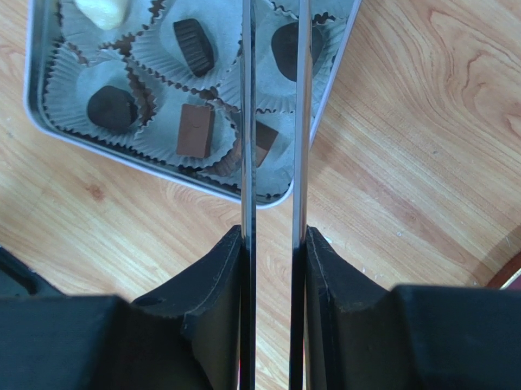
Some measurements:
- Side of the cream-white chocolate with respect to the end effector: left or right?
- Left.
